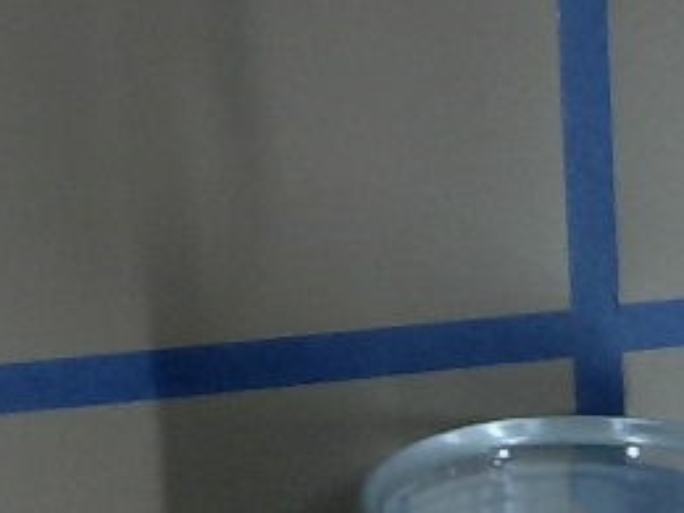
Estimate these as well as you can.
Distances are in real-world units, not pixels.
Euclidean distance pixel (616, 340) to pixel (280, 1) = 94 millimetres
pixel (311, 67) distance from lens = 229 millimetres
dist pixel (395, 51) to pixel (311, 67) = 16 millimetres
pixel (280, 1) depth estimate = 226 millimetres
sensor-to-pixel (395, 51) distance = 230 millimetres
